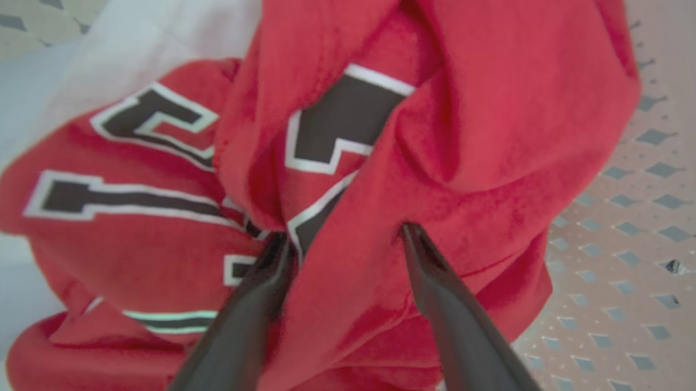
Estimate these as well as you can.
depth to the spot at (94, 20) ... 0.084 m
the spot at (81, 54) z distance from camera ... 0.085 m
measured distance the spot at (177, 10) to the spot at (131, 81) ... 0.027 m
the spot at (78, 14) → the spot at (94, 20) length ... 0.004 m
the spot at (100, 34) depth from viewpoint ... 0.085 m
